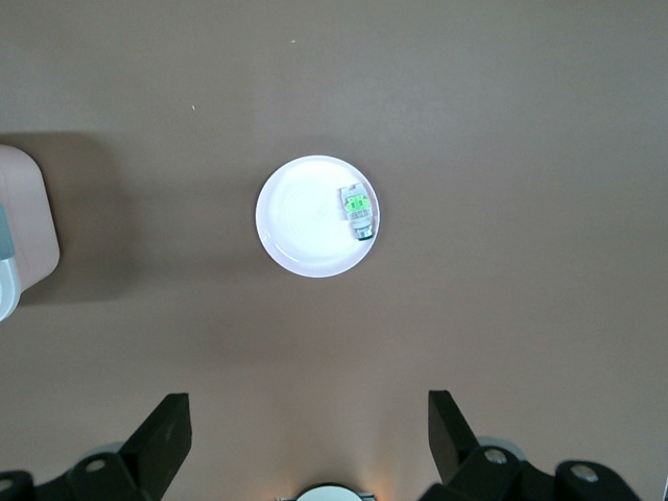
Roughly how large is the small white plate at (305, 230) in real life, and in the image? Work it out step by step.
Actual size ~ 18.3 cm
Edges: (256, 216), (379, 216)
Size in the image = 379 - 256 = 123 px
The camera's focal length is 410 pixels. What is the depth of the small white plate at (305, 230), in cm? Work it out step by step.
Depth = focal length * actual size / size in the image = 410 * 18.3 / 123 = 61.0 cm
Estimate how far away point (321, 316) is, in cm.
66.3
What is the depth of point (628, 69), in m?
0.58
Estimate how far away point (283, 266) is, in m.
0.62
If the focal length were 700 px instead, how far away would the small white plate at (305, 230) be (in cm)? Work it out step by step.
Depth = focal length * actual size / size in the image = 700 * 18.3 / 123 = 104.1 cm
